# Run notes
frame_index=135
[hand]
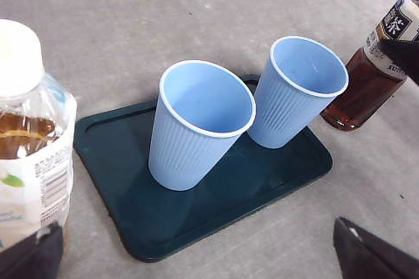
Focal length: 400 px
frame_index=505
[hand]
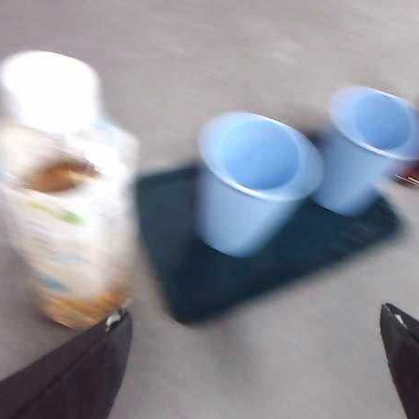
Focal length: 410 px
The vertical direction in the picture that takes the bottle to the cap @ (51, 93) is up.
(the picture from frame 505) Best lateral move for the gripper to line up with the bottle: left.
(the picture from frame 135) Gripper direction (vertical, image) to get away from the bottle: down.
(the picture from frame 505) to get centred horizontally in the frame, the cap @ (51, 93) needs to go right.
